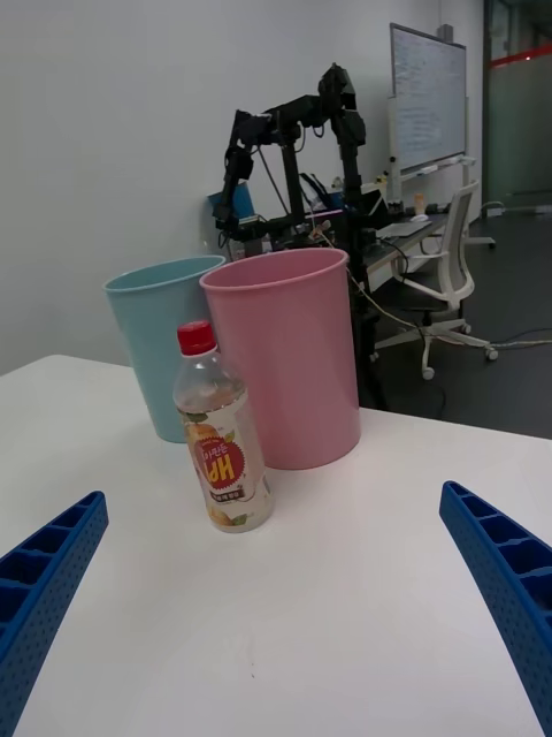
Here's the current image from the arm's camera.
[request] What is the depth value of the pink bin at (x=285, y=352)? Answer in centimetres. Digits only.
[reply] 45.7
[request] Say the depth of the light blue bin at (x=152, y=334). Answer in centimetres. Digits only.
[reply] 54.9
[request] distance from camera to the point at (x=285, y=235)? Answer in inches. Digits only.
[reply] 53.5
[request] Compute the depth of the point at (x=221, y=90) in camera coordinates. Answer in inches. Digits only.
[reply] 83.0
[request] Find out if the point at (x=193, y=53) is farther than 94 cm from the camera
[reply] yep
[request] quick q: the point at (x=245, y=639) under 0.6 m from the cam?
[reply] yep
